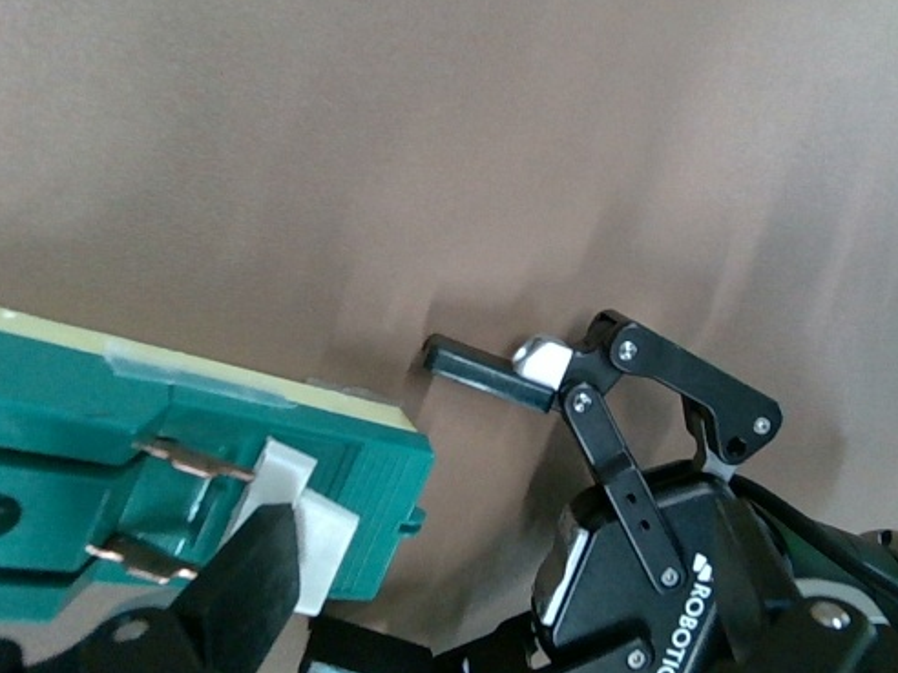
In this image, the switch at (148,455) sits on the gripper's left.
